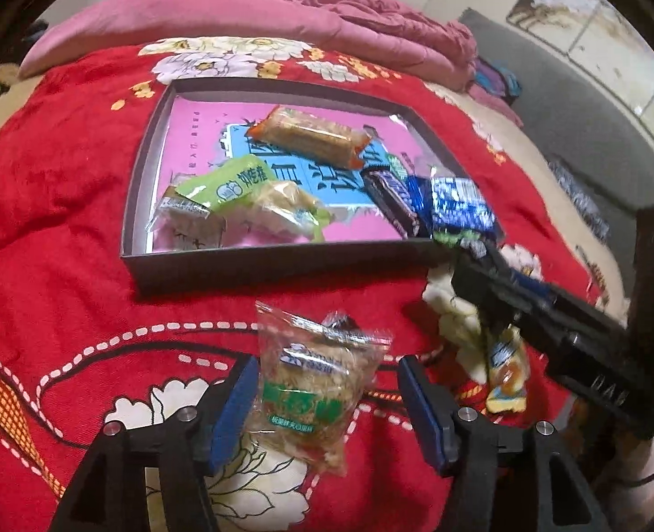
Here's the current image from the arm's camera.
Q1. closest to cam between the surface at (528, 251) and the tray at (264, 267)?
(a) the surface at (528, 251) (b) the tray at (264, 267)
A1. b

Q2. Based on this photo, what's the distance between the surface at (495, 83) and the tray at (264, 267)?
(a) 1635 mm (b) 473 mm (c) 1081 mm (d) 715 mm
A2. a

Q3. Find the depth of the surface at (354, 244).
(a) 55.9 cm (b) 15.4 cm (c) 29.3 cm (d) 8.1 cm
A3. b

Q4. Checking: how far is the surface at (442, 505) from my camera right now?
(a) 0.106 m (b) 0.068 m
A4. a

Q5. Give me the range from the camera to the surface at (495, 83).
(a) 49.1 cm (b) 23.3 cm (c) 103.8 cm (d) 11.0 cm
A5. c

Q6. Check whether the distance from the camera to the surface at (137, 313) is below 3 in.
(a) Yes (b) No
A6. b

